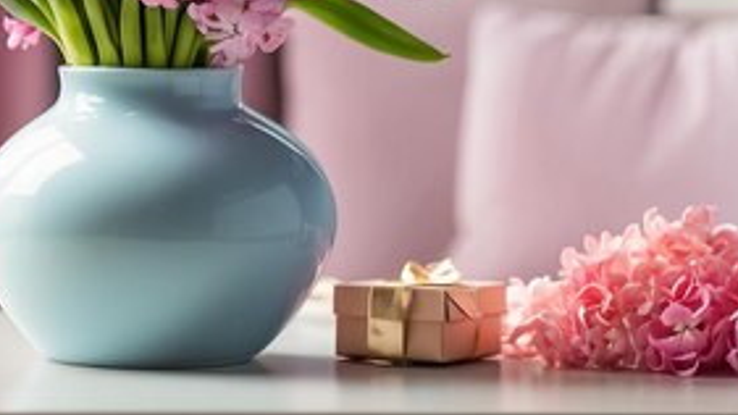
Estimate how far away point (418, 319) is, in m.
2.195
